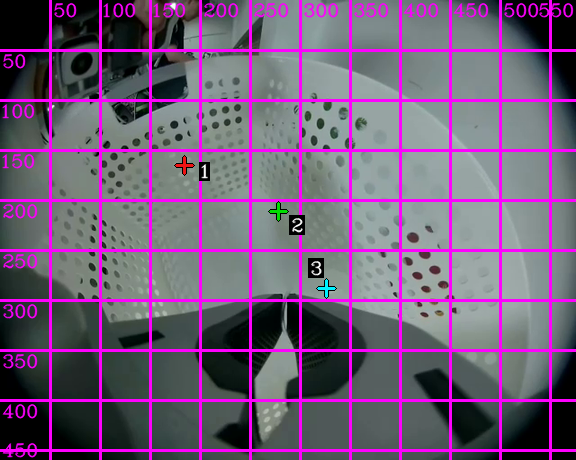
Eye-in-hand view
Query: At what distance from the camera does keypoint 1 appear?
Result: Approximately 5.5 inches.
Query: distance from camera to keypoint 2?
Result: Around 8.7 inches.
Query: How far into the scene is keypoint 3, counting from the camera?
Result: Its depth is about 7.6 inches.
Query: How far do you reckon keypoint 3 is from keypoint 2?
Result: Roughly 5.7 inches in a straight line.
